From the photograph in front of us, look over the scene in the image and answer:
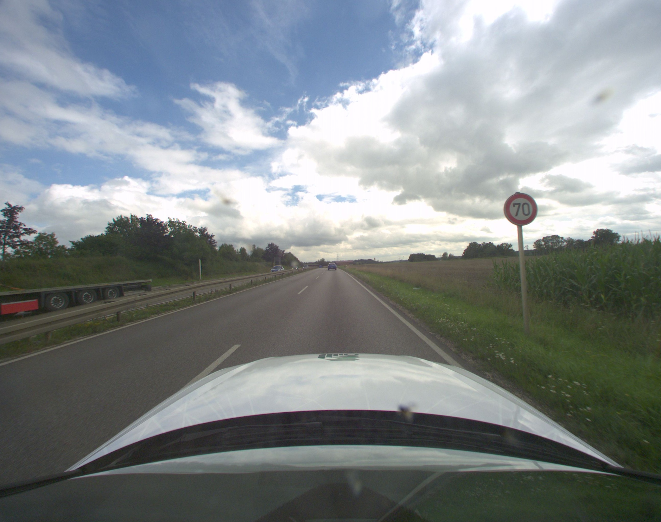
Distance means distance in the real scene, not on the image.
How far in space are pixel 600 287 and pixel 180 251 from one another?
44.2m

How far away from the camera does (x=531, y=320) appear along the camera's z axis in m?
6.76

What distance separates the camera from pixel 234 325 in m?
6.12

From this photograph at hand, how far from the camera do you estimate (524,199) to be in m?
4.65

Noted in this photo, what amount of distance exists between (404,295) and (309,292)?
4744 mm

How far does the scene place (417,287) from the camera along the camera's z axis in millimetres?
16007

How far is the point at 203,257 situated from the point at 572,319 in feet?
170

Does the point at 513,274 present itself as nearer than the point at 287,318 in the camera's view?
No

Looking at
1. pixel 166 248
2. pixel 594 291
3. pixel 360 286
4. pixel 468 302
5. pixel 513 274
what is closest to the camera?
pixel 594 291

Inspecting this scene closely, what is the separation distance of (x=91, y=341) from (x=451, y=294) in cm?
1240

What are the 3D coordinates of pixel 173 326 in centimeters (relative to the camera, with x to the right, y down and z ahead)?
(-418, 171, 637)

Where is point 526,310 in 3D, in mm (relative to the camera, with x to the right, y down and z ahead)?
(5702, 1499, 7358)

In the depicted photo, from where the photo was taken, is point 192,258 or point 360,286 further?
point 192,258

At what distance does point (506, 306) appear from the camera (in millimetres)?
7940

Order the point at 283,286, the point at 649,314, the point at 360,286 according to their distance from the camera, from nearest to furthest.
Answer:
the point at 649,314 < the point at 360,286 < the point at 283,286

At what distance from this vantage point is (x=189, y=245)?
3800 centimetres

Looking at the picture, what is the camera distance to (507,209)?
4644 millimetres

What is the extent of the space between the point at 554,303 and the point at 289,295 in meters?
10.1

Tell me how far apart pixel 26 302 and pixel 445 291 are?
57.3ft

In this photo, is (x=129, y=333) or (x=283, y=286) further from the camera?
(x=283, y=286)

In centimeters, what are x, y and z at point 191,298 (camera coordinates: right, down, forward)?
(-723, 191, 1242)

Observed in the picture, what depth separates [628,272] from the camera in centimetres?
561

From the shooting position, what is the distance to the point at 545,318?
6.56 meters
